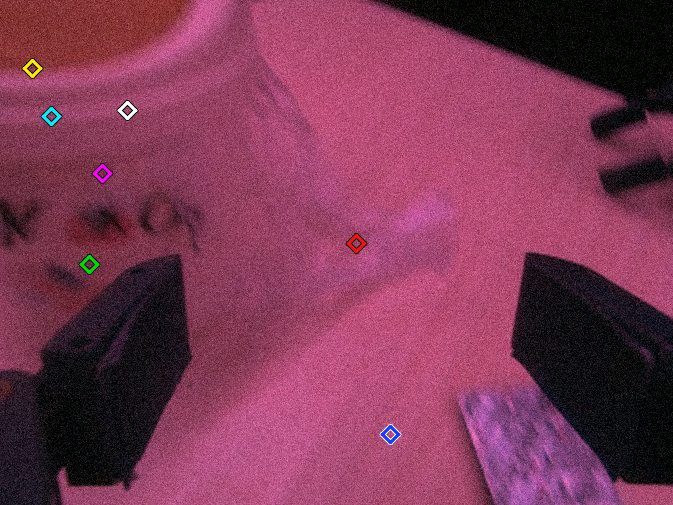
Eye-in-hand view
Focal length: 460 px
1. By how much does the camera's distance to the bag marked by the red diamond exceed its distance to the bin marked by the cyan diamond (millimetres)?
about 174 mm
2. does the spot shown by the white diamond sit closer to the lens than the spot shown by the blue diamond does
yes
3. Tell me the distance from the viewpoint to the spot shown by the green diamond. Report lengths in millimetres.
about 158 mm
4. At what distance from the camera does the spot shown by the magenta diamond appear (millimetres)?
about 133 mm
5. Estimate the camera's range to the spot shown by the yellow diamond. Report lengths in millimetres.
about 170 mm
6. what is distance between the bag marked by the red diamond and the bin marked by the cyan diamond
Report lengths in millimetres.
about 198 mm
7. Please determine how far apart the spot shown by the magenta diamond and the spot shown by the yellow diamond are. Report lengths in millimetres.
about 78 mm
